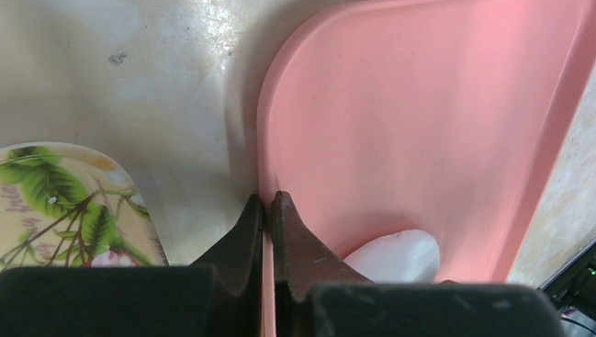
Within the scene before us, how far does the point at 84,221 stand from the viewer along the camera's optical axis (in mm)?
112

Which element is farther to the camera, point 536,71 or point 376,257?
point 536,71

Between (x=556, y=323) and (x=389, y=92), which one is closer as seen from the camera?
(x=556, y=323)

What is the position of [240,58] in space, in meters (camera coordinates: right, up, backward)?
(-0.018, 0.034, -0.120)

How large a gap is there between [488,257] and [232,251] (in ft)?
0.95

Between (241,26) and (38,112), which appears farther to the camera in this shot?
(241,26)

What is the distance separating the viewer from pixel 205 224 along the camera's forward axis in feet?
0.47

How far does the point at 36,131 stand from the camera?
0.10 m

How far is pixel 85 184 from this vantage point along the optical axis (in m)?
0.11

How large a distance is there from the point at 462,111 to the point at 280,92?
11.6 cm

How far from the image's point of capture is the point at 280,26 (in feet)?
0.40

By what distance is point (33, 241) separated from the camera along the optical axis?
0.347ft

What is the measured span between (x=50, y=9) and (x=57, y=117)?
0.087 feet

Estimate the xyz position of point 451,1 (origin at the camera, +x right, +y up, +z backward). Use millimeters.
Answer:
(62, 68, -161)

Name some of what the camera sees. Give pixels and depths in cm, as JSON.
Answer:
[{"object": "pink board", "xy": [444, 95], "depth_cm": 19.0}]

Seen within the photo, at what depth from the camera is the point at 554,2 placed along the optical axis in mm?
207

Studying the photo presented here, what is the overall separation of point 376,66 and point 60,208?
118 mm

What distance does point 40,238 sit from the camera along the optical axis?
10.6cm
